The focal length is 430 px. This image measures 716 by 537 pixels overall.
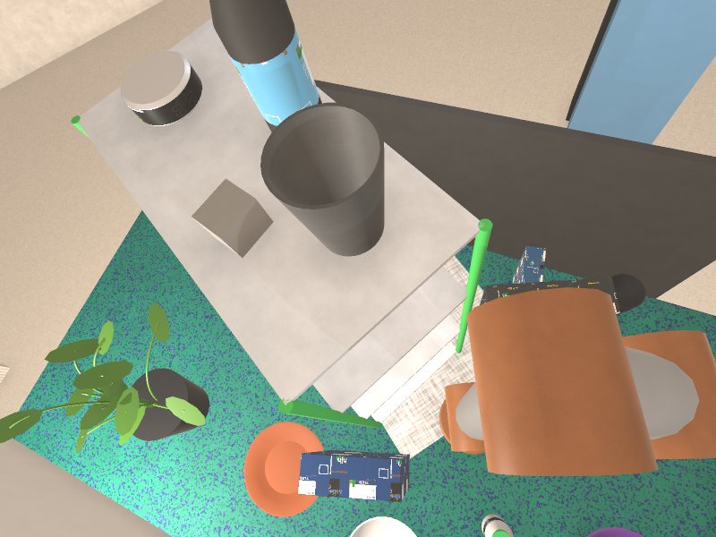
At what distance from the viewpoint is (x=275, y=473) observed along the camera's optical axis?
0.900 meters

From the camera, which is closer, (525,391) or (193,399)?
(525,391)

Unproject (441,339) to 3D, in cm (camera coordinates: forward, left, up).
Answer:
(74.1, -14.5, -12.3)

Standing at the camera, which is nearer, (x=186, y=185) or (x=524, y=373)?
(x=524, y=373)

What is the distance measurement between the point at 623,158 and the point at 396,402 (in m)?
0.706

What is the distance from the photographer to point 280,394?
358 mm

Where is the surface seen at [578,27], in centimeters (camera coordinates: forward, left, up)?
(200.1, -103.4, 113.0)

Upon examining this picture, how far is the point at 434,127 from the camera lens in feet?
3.448

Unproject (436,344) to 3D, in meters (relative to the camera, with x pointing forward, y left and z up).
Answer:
(0.740, -0.136, -0.131)

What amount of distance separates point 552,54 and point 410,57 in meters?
0.658

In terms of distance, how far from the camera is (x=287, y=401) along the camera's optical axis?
355 millimetres

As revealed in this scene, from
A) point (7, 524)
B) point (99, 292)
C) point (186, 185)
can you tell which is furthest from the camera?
point (99, 292)

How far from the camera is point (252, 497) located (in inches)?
34.41

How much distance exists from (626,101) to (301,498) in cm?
162.9

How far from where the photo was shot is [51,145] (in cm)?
234.2

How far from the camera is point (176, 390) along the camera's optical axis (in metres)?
0.874

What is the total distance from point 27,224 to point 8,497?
1.841m

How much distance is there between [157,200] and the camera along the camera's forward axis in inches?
18.01

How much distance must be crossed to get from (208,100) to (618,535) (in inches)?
37.15

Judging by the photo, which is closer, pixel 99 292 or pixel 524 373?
pixel 524 373

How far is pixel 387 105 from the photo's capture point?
104.4cm

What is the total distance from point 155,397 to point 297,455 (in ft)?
1.034

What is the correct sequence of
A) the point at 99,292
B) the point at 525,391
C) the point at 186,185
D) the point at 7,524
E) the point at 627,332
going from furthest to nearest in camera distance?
1. the point at 99,292
2. the point at 627,332
3. the point at 7,524
4. the point at 186,185
5. the point at 525,391
